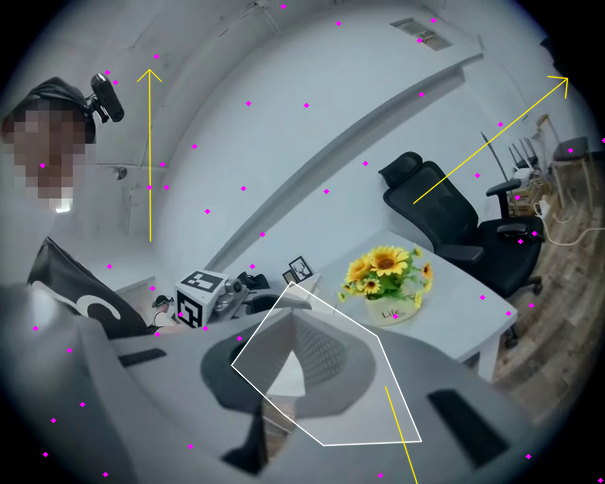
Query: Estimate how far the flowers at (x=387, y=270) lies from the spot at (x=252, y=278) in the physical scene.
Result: 1.178 m.
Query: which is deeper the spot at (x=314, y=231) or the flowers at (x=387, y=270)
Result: The spot at (x=314, y=231).
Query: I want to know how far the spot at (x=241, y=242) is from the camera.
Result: 1.340 m.
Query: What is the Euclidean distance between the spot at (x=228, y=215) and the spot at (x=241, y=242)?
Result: 0.302 m.
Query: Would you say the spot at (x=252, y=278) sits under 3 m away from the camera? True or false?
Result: True.
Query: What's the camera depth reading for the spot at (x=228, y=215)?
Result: 1.171 m.
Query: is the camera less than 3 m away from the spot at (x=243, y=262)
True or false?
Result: True.
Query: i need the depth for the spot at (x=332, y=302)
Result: 0.479 m.
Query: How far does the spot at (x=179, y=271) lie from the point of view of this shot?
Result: 1.673 m.
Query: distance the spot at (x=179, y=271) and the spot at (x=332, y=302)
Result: 2.202 m.
